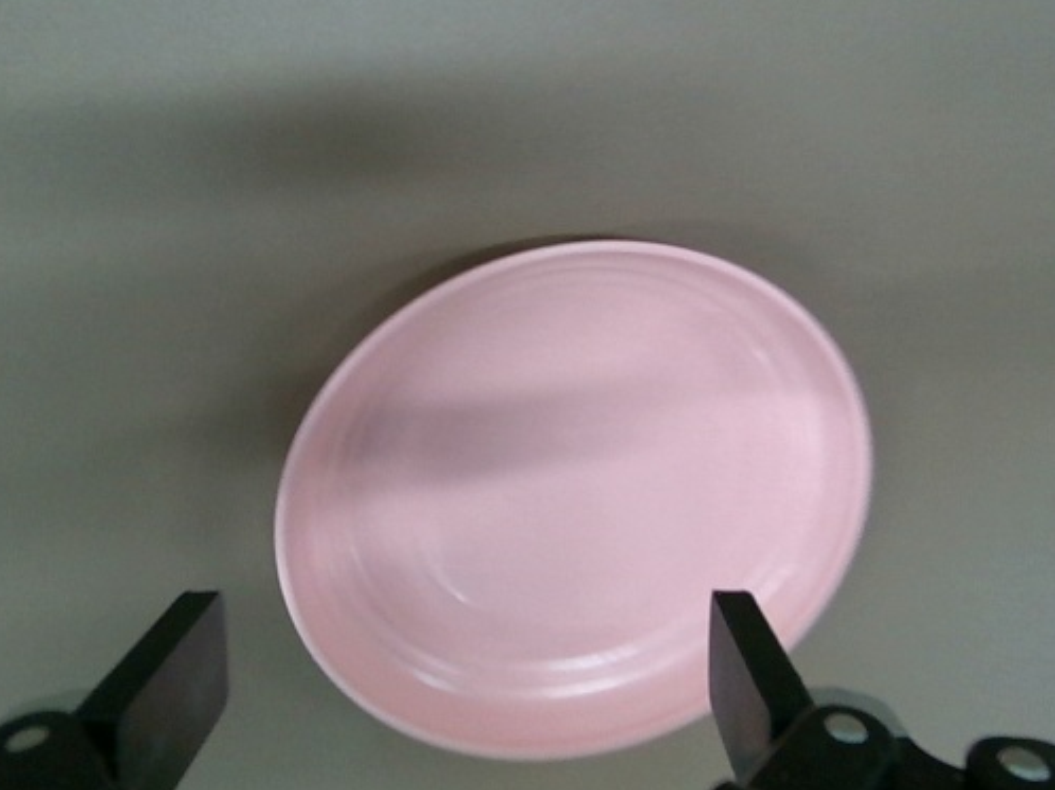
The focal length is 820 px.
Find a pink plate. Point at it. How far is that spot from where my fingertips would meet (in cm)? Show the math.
Where the fingertips would meet: at (469, 609), depth ≈ 16.4 cm
Pink plate: at (596, 433), depth ≈ 27.9 cm
Ahead = object depth - fingertip depth = 27.9 - 16.4 = 11.5 cm
Right of the fingertips ≈ 3.6 cm
Down from the fingertips ≈ -1.7 cm
Total distance = √(ahead² + right² + down²) = √(11.5² + 3.6² + (-1.7)²) = 12.2 cm
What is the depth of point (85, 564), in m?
0.267
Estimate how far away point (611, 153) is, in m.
0.250
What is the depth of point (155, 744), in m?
0.122
